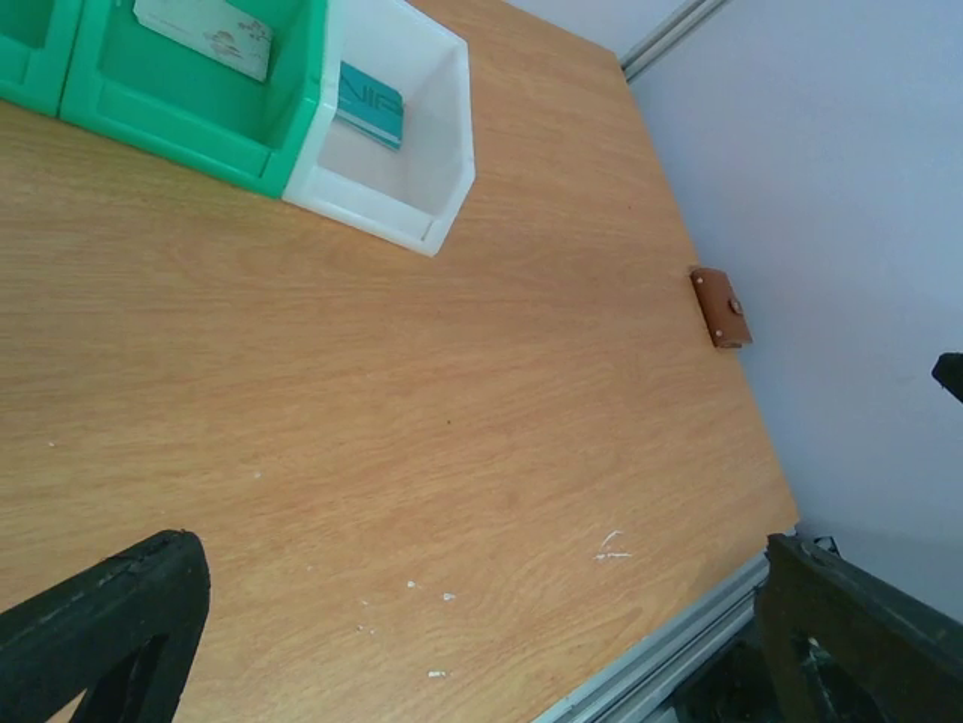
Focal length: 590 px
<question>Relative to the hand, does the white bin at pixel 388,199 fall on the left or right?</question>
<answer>Left.</answer>
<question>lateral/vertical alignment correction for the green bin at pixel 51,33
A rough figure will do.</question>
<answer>22 cm left, 9 cm up.</answer>
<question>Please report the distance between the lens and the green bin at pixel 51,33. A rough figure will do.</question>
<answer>Approximately 29 cm.</answer>
